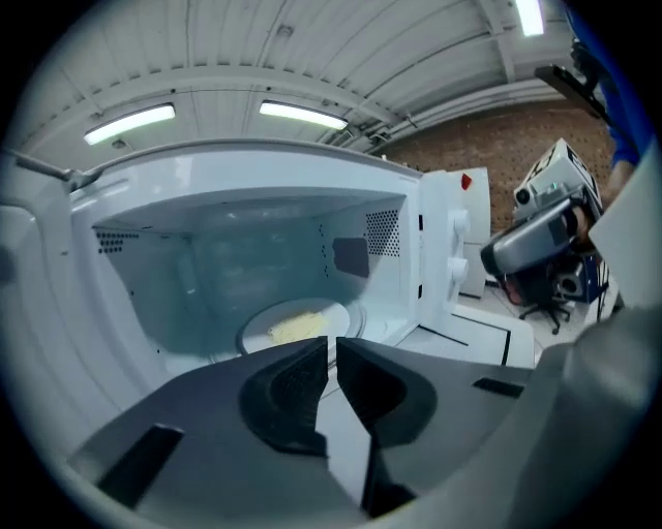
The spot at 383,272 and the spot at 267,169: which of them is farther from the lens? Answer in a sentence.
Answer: Of the pair the spot at 383,272 and the spot at 267,169, the one farther out is the spot at 383,272.
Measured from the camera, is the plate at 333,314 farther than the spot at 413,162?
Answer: Nope
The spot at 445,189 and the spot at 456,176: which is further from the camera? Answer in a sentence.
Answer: Comparing how far the spot at 445,189 and the spot at 456,176 are from the camera, the farther is the spot at 456,176.
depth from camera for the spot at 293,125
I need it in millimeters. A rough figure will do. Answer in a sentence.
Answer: The distance from the camera to the spot at 293,125 comes out to 2125 mm.
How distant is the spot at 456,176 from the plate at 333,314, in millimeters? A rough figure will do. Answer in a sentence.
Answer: The actual distance between the plate at 333,314 and the spot at 456,176 is close to 2059 mm.
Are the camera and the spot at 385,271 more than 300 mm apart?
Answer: Nope
